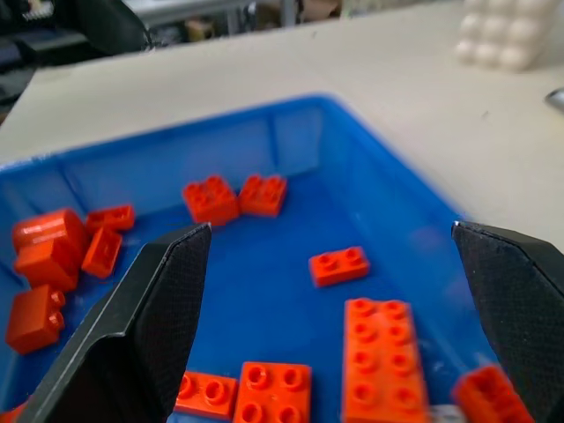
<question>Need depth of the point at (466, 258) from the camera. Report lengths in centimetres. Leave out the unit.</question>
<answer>9.5</answer>
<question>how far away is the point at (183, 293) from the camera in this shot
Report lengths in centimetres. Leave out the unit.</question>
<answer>7.7</answer>
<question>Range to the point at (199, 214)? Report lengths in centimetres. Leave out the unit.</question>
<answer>23.7</answer>
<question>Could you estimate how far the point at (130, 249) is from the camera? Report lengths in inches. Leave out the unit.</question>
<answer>9.3</answer>
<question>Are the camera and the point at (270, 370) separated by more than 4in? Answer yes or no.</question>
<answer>Yes.</answer>
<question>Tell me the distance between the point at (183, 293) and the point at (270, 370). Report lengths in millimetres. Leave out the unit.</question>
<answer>97</answer>
